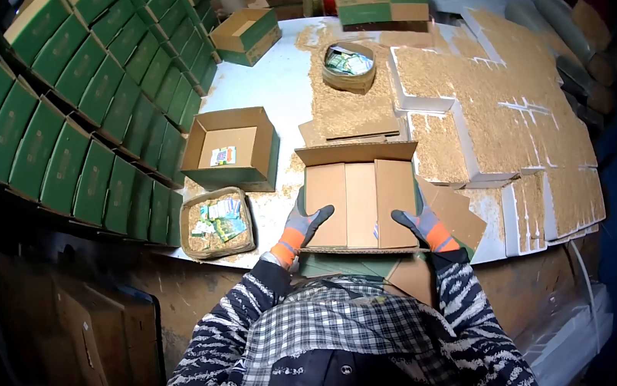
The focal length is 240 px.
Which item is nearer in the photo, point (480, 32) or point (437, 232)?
point (437, 232)

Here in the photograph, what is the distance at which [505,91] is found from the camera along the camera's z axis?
1.922 feet

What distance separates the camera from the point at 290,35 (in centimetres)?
95.1

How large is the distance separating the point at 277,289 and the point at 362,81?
0.673m

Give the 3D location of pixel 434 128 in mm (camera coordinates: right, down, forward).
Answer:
(401, -202, 653)

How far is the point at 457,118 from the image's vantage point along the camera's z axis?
0.616 meters

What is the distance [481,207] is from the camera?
643 mm

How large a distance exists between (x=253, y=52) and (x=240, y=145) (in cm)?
48.6

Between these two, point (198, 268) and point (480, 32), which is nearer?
point (480, 32)

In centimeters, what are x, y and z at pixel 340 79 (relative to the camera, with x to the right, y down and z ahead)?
(10.8, -37.3, 70.8)

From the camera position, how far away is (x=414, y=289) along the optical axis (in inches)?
19.58

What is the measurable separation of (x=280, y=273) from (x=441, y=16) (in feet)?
7.294

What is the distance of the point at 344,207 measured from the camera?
49.1 centimetres

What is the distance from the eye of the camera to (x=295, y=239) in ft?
1.557

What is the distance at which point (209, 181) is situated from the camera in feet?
2.199

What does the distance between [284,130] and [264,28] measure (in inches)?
19.86

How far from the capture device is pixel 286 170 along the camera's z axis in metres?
0.758

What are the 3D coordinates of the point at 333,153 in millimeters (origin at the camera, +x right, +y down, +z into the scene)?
(53, -82, 485)

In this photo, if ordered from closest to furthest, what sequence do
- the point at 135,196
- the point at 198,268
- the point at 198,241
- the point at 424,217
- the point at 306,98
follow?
1. the point at 424,217
2. the point at 135,196
3. the point at 198,241
4. the point at 306,98
5. the point at 198,268

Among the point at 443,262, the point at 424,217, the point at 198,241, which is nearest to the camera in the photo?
the point at 443,262

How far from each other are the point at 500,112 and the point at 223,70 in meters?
1.164

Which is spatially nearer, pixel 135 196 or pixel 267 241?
pixel 135 196

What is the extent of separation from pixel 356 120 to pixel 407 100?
0.185 meters
